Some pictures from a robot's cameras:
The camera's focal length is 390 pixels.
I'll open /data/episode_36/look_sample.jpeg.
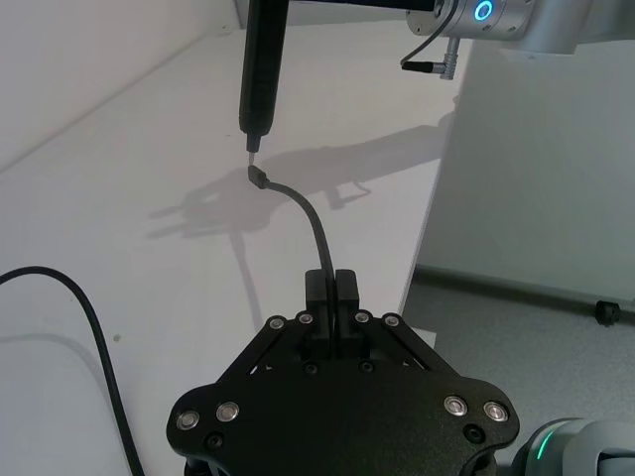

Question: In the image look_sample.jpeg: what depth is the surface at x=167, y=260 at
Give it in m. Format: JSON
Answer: {"result_m": 0.313}

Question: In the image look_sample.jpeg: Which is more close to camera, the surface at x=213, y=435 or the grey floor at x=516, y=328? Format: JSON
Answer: {"result": "surface at x=213, y=435"}

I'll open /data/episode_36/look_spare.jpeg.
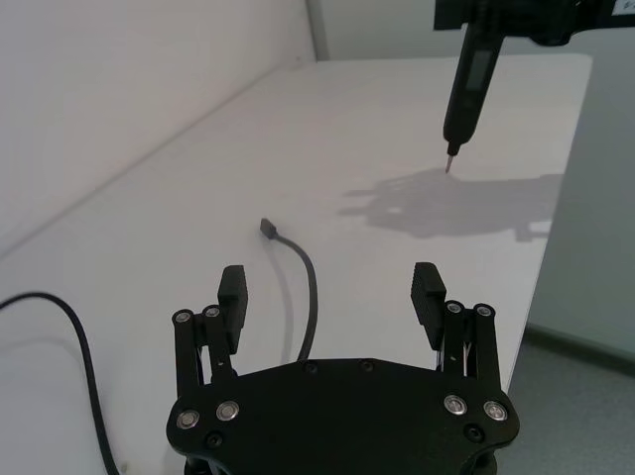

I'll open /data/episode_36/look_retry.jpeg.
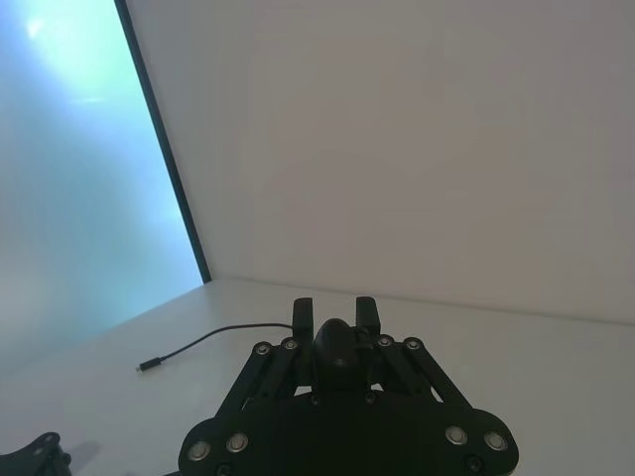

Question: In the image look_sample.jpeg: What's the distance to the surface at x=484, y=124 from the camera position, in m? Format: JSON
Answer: {"result_m": 0.756}

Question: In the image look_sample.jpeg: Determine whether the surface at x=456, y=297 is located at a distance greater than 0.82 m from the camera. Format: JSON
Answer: {"result": true}

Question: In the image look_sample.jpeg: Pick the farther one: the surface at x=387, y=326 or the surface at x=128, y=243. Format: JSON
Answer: {"result": "surface at x=128, y=243"}

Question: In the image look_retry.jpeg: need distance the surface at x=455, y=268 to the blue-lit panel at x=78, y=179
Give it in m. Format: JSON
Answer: {"result_m": 0.759}

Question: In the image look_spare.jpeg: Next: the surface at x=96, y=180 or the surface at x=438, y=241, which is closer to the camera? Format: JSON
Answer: {"result": "surface at x=438, y=241"}

